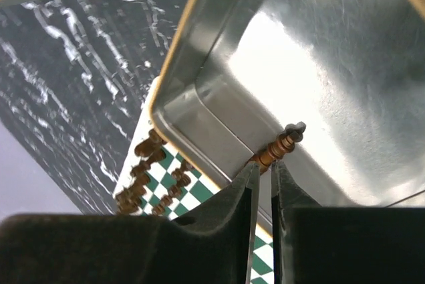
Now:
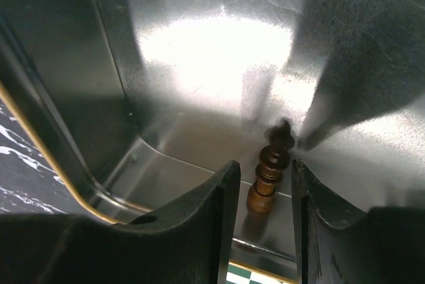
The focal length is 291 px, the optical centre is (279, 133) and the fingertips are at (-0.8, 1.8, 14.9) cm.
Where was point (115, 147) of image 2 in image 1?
[179, 85]
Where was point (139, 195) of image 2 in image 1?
[181, 125]
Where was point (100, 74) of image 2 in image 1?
[207, 36]
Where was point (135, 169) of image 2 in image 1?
[184, 106]
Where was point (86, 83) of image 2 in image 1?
[198, 38]
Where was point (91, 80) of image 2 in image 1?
[201, 38]
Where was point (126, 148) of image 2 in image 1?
[184, 89]
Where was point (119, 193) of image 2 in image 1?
[170, 117]
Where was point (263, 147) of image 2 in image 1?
[281, 133]
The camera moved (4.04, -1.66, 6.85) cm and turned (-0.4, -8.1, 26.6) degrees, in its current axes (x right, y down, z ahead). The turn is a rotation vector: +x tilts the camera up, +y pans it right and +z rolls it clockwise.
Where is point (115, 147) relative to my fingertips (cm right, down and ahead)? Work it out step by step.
In image 1: (179, 85)
Lens distortion: small
Corrected for the turn = (179, 85) rotated by (0.4, 8.1, -26.6) degrees = (211, 124)
Shift in x = 211 - 115 = 96 px
Pixels from centre = 211 - 279 = -68 px
Depth = (focal length · move right - pixels from centre · move ahead) / shift = (291 · 4.04 - (-68) · 6.85) / 96 = (1175.64 - (-465.8)) / 96 = 1641.44 / 96 = 17.1 cm
Right of the camera = (x - centre x) · depth / focal length = (115 - 279) · 17.1 / 291 = -9.6 cm
Down from the camera = (y - centre y) · depth / focal length = (147 - 133) · 17.1 / 291 = 0.8 cm
Offset = (right, down, depth) - fingertips = (-9.6, 0.8, 17.1) - (-0.8, 1.8, 14.9) = (-8.8, -1.0, 2.2) cm
Would closing now pinch that exact spot? no
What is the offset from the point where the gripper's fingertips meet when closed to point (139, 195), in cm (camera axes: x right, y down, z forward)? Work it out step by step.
In image 1: (181, 125)
Lens distortion: small
Corrected for the turn = (181, 125) rotated by (0.4, 8.1, -26.6) degrees = (230, 157)
Shift in x = 230 - 139 = 91 px
Pixels from centre = 230 - 279 = -49 px
Depth = (focal length · move right - pixels from centre · move ahead) / shift = (291 · 4.04 - (-49) · 6.85) / 91 = (1175.64 - (-335.65)) / 91 = 1511.29 / 91 = 16.6 cm
Right of the camera = (x - centre x) · depth / focal length = (139 - 279) · 16.6 / 291 = -8.0 cm
Down from the camera = (y - centre y) · depth / focal length = (195 - 133) · 16.6 / 291 = 3.5 cm
Offset = (right, down, depth) - fingertips = (-8.0, 3.5, 16.6) - (-0.8, 1.8, 14.9) = (-7.2, 1.7, 1.7) cm
Would closing now pinch that exact spot? no
